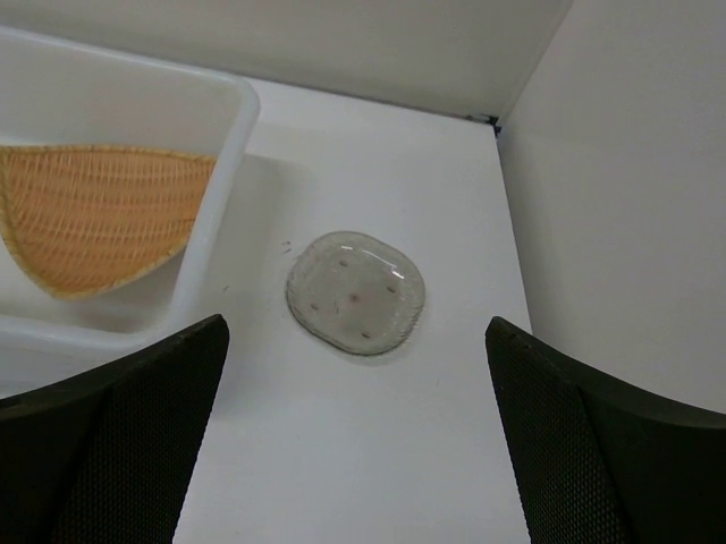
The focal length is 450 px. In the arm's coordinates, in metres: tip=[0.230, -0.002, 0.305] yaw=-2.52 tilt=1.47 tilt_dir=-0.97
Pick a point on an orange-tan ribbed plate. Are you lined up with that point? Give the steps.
Orange-tan ribbed plate: at (94, 215)
Where the gripper would land if lowered straight down: (304, 475)
Gap right in the picture ≈ -0.239 m
Gap up in the picture ≈ 0.233 m
Picture right, in the arm's axes = (cos(yaw), sin(yaw)) = (cos(-2.52), sin(-2.52)) = (-0.813, -0.582)
Picture up, in the arm's axes = (-sin(yaw), cos(yaw)) = (0.582, -0.813)
Move = gap right * picture right + gap up * picture up = -0.239 * (-0.813, -0.582) + 0.233 * (0.582, -0.813) = (0.330, -0.050) m
Target = tip + move = (0.230, -0.002) + (0.330, -0.050) = (0.560, -0.052) m
Distance to move = sqrt(0.330^2 + (-0.050)^2) = 0.334 m
Lined up (within 0.02 m)? 0.334 >= 0.02, so no
